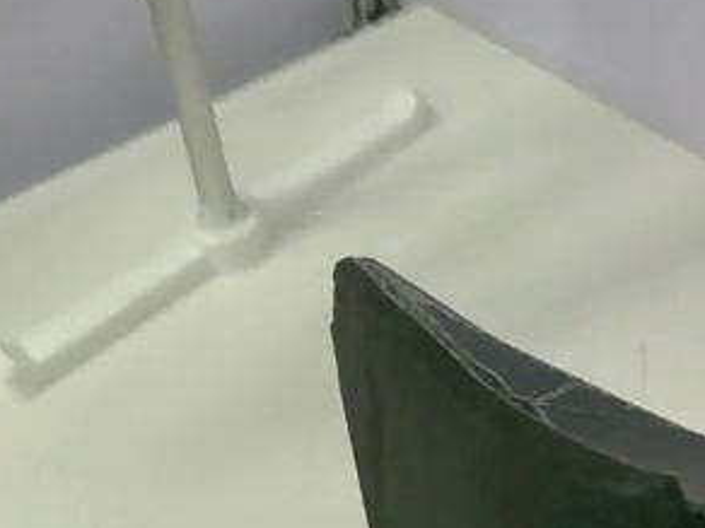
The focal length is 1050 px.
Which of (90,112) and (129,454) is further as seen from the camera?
(90,112)

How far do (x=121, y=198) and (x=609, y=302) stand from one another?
348mm

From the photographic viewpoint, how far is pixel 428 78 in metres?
0.852

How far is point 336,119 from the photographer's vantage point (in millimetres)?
828

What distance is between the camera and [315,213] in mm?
750

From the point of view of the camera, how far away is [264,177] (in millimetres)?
785

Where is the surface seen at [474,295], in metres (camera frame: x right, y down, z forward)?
(0.070, 0.018, 0.683)

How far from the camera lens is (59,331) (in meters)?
0.664

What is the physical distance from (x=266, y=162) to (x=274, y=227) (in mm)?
83

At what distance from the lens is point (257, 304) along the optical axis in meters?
0.691

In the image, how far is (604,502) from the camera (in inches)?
3.01

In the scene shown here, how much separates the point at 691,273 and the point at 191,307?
30.2 centimetres

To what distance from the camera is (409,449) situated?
4.73 inches

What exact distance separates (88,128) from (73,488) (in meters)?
0.387

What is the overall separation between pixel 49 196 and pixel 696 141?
46.0cm

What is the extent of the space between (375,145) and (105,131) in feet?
0.866

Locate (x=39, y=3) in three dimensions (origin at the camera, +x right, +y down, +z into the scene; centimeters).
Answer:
(-24.8, -20.9, 79.7)

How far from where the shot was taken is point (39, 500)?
23.40 inches

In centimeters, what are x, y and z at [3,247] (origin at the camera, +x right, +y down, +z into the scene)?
(-26.1, -1.1, 75.8)
